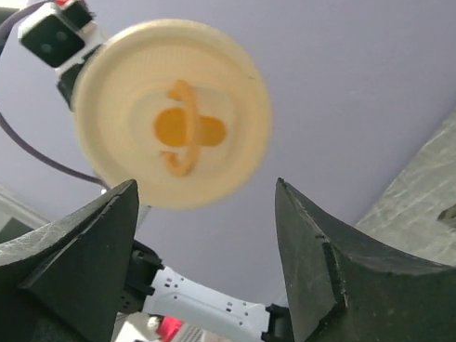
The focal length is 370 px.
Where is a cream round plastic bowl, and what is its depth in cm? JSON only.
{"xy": [133, 71], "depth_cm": 20.2}
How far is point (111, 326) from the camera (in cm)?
11.4
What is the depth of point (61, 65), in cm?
32.8
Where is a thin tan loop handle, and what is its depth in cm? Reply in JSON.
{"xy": [180, 92], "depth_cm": 20.4}
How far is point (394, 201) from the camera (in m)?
0.719
